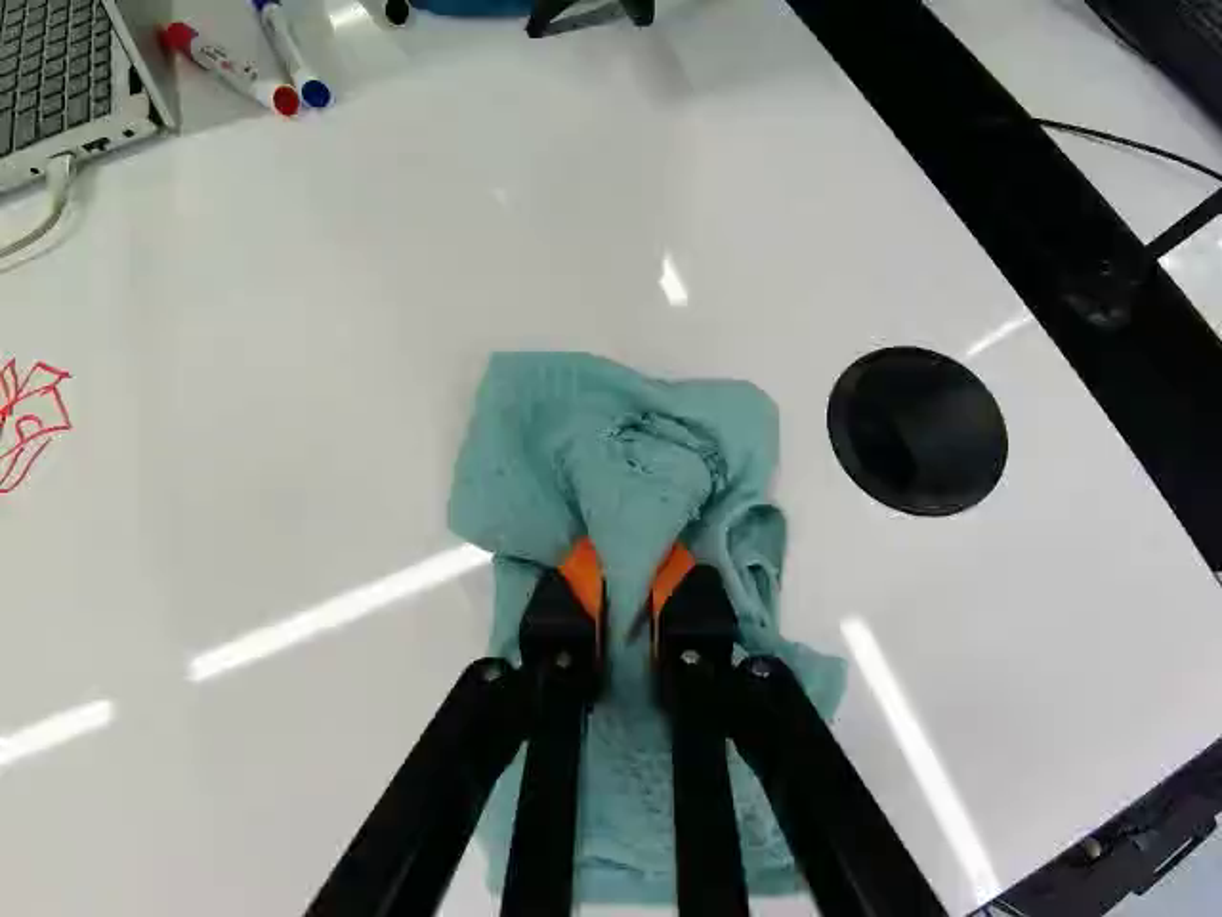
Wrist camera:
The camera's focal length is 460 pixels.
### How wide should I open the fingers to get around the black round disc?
I'd put it at 9.1cm.

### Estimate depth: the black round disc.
Its depth is about 22.9cm.

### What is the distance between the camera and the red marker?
Depth: 27.1cm.

